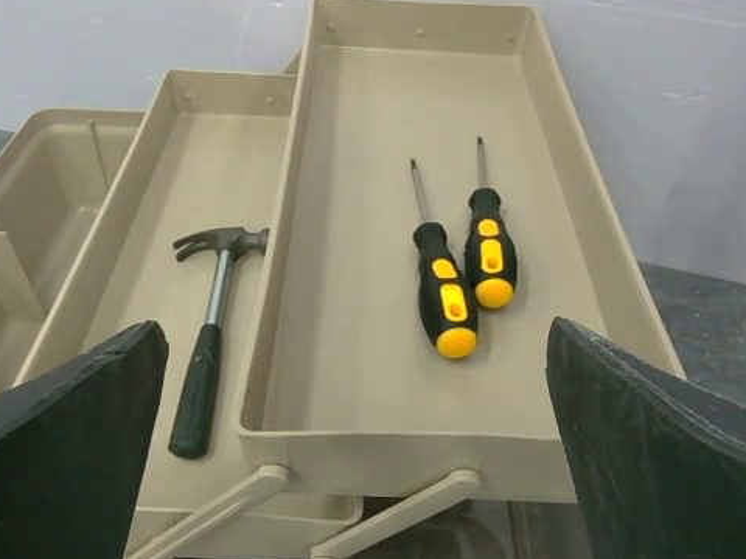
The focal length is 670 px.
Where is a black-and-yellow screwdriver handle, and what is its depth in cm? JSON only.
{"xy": [488, 247], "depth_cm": 32.7}
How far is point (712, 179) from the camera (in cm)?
57.8
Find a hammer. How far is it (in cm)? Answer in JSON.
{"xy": [233, 241], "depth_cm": 43.4}
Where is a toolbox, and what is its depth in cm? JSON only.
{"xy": [406, 89], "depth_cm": 48.5}
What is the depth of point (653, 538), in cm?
9.5
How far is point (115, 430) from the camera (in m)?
0.119
